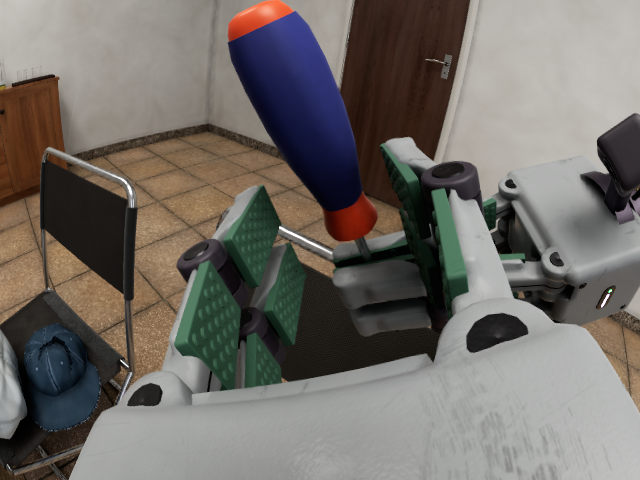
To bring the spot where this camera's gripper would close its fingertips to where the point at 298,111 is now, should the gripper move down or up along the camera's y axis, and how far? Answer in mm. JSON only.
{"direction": "up", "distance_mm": 37}

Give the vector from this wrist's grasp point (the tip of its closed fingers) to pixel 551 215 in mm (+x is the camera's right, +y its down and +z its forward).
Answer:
(103, -10, 2)

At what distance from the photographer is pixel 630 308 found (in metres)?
1.36

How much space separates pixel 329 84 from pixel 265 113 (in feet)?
0.07

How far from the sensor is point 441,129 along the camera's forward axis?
1.84m

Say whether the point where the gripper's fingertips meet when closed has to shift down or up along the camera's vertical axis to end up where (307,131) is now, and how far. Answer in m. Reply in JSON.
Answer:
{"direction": "up", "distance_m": 0.032}

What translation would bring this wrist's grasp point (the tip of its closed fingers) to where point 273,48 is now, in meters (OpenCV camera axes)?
(-0.021, -0.052, -0.047)

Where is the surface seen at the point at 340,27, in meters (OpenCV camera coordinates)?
(0.142, -1.474, 1.962)

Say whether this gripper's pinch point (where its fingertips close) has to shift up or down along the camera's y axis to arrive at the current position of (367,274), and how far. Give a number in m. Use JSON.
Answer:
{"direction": "down", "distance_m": 0.018}

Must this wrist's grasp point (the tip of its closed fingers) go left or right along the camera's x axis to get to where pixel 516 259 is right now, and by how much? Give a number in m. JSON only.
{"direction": "right", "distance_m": 0.078}

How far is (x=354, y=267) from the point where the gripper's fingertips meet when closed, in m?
0.03

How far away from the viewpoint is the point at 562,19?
112.6 cm

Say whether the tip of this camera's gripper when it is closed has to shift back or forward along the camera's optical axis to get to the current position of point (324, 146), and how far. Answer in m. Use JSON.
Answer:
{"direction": "back", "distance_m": 0.024}

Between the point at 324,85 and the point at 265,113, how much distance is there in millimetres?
21

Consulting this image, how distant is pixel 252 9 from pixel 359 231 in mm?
91

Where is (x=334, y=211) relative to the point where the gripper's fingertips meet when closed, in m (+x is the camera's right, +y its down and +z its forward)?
(-0.002, -0.009, 0.000)

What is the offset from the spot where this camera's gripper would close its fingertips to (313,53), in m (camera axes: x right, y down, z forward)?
(-0.010, -0.055, -0.039)

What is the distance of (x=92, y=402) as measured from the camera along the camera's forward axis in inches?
20.86

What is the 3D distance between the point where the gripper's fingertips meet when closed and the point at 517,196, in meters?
0.10

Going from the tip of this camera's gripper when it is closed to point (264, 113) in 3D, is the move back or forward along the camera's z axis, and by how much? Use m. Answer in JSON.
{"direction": "back", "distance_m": 0.031}
